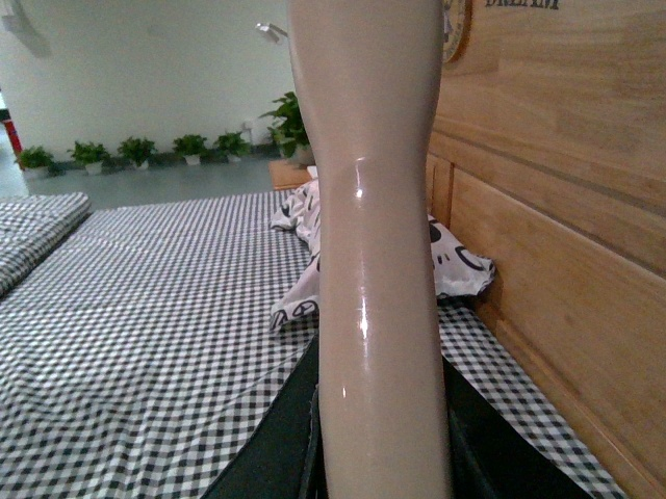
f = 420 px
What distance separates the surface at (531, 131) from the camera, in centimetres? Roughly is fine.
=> Around 59 centimetres.
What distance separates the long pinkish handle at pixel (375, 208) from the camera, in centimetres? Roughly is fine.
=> Around 8 centimetres.
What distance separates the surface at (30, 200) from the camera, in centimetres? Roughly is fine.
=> Around 128 centimetres.
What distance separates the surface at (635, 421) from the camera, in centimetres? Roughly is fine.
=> Around 47 centimetres.
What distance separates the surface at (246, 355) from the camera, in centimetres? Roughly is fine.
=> Around 71 centimetres.
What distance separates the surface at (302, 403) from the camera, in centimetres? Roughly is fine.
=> Around 7 centimetres.
